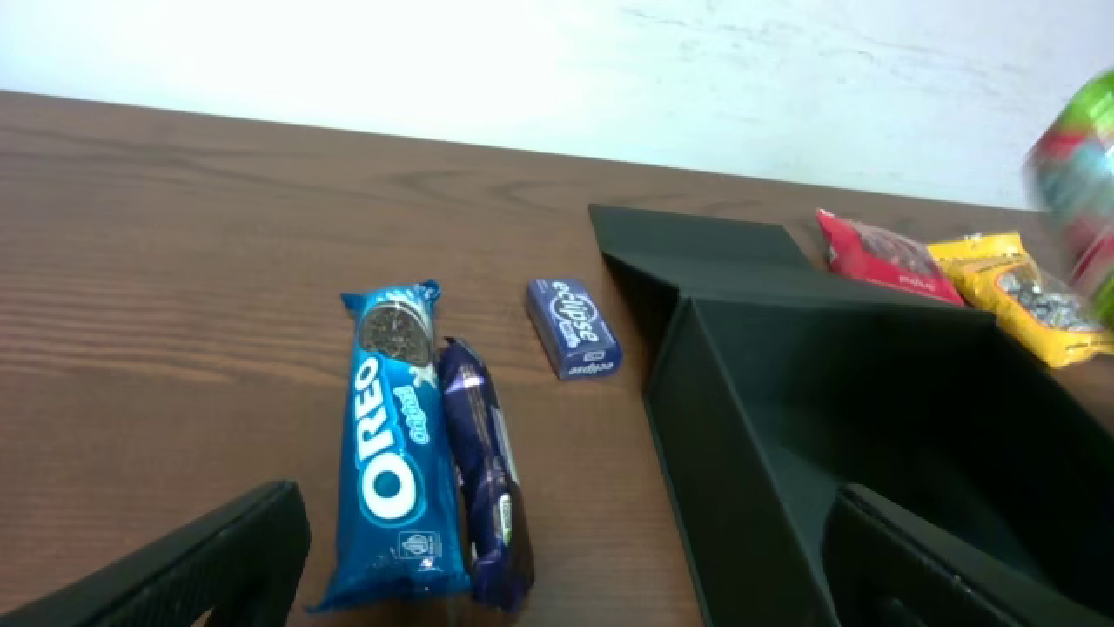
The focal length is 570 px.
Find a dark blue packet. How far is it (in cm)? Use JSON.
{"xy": [500, 568], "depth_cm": 21.9}
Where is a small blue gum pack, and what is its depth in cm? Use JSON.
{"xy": [575, 331], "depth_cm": 34.5}
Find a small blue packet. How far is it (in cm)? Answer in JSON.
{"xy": [401, 558], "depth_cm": 21.0}
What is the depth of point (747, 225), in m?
0.556
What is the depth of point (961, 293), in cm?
51.0
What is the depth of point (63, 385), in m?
0.281
